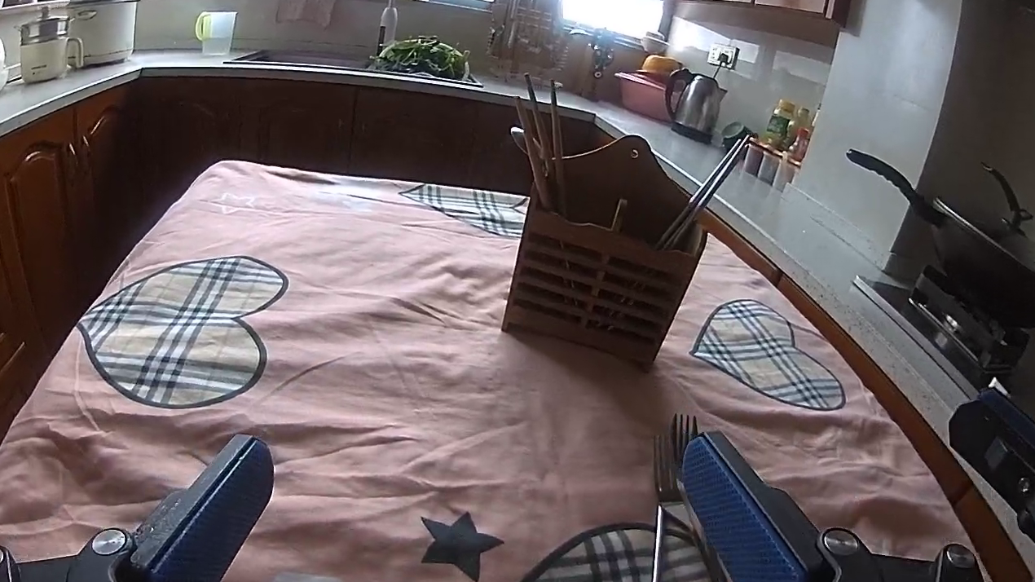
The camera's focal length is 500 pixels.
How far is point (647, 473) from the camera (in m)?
0.32
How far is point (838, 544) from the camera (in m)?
0.06
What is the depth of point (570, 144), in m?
1.45
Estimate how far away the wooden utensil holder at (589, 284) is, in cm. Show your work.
Actual size ~ 18.6 cm
Opposite edges: (584, 345), (639, 138)
Apparent size = sqrt((639 - 584)**2 + (345 - 138)**2) = 214 px
Distance from the camera = focal length * actual size / apparent size = 500 * 18.6 / 214 = 43.5 cm
